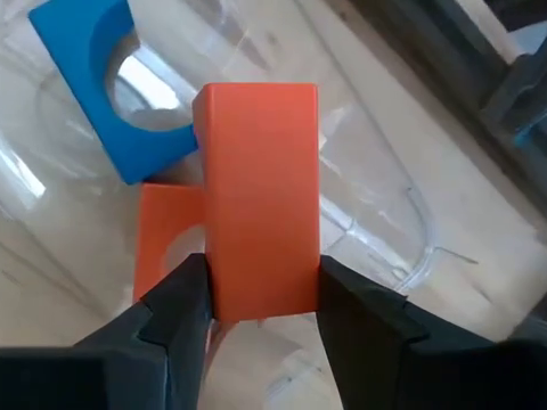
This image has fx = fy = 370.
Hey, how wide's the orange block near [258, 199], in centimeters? 2.9cm or so.
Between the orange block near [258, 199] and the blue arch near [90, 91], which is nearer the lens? The closer one is the orange block.
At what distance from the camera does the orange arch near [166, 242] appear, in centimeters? 12.8cm or so.
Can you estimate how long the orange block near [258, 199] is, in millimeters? Probably 59mm.
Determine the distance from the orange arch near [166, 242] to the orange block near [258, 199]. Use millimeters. approx 47mm
